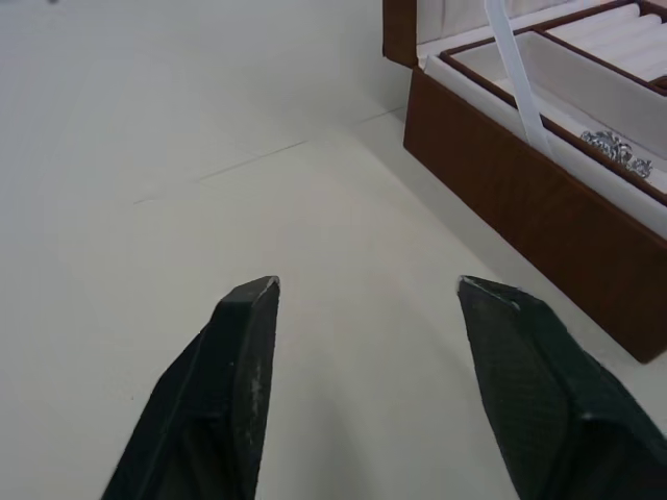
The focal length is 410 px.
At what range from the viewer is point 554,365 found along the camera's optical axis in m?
0.061

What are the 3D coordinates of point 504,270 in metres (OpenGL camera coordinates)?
(0.084, -0.011, -0.201)

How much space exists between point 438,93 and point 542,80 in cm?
6.1

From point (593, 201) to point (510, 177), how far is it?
4.2 centimetres

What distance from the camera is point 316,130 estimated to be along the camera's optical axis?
11.03 inches

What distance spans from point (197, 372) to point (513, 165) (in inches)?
6.85

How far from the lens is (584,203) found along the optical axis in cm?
16.3

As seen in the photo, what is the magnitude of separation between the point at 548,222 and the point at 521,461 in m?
0.138

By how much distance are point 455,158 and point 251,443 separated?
0.634 feet

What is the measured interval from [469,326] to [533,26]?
0.218 m

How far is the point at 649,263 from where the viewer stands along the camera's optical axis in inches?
5.81

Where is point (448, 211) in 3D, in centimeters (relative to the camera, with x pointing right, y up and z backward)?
(6.4, 2.0, -22.8)

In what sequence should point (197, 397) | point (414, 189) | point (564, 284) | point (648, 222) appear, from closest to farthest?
point (197, 397)
point (648, 222)
point (564, 284)
point (414, 189)

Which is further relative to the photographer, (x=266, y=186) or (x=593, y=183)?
(x=266, y=186)

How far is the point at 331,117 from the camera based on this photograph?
0.290m

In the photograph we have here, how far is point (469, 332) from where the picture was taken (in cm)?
9.6

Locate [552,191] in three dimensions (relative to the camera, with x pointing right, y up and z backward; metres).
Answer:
(0.094, 0.024, -0.175)

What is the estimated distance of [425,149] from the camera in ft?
0.802

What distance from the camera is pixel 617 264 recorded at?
0.159 m

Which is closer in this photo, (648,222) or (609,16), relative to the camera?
(648,222)

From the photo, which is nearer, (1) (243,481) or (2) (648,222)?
(1) (243,481)

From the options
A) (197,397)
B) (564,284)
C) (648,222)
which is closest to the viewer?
(197,397)

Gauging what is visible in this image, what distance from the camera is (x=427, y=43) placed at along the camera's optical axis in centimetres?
24.1
